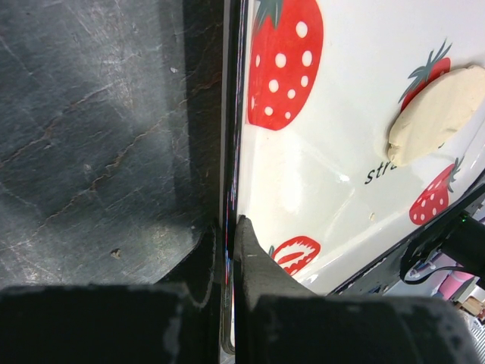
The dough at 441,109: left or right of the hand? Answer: right
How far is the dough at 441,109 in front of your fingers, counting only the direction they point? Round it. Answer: approximately 9 cm
